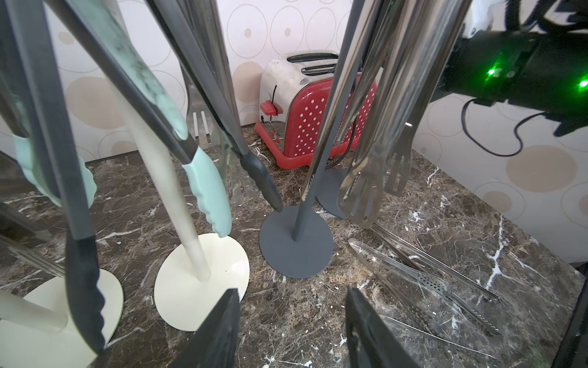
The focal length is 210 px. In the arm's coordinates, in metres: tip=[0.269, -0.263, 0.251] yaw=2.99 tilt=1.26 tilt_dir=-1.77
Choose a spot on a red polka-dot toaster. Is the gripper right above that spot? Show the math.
Red polka-dot toaster: at (297, 77)
Spot straight below the gripper: (268, 367)
Gap right in the image: about 0.019 m
Gap up in the image: about 0.395 m
Image right, in the arm's axes = (cos(yaw), sin(yaw)) = (cos(2.99), sin(2.99)) = (-0.989, 0.151)
Image up, in the arm's axes = (-sin(yaw), cos(yaw)) = (-0.151, -0.989)
Move = gap right * image right + gap up * image up = 0.019 * (-0.989, 0.151) + 0.395 * (-0.151, -0.989) = (-0.078, -0.388) m
New position = tip + move = (0.269, -0.263) + (-0.078, -0.388) = (0.191, -0.651) m
Distance to move = sqrt((-0.078)^2 + (-0.388)^2) = 0.396 m
Lined up (within 0.02 m)? 0.396 >= 0.02, so no
